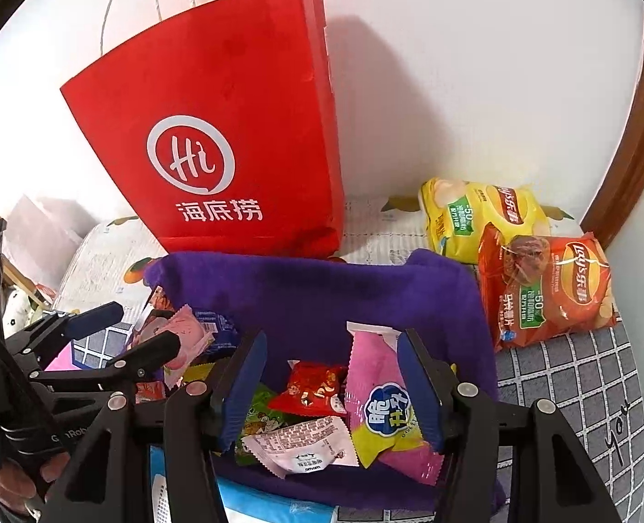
When you look at this picture and think about how far things are from the camera, which would you say is nearer, the purple cloth bin at <308, 290> or the red paper bag at <235, 157>?
Answer:
the red paper bag
depth from camera for the orange chip bag at <551, 290>
Answer:
~19.9 centimeters
quick check: the blue logo at <386, 413> or the yellow chip bag at <478, 216> closer to cam?
Answer:
the blue logo
Report the depth value at the red packet at <310, 390>.
Answer:
~18.7 centimeters
From the camera's point of view, is pixel <429, 268> more than 33 centimeters away? True or false?
Answer:
false
how far away is pixel <193, 210> from the camera in this shot
Answer:
~25.6 centimeters
Is the separation between pixel <208, 223> and the camera under 11 centimeters? True or false?
Answer:
false
how far is the purple cloth bin at <308, 290> from the red packet at <310, 390> in real life
Answer:
~10.8 centimeters
